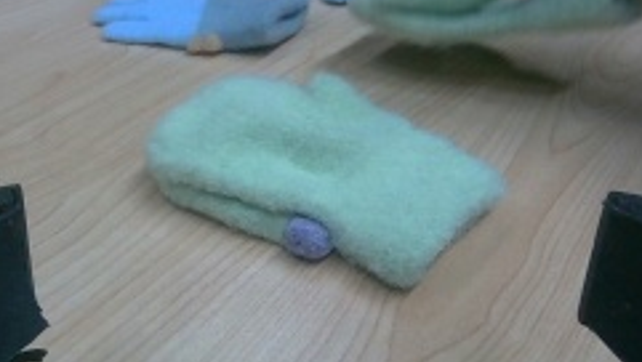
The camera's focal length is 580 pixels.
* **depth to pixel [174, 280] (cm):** 17.2
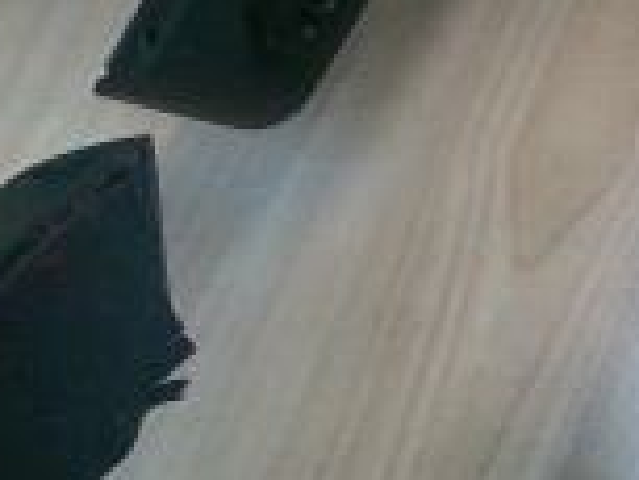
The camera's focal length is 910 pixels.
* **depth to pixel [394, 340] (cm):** 16.5
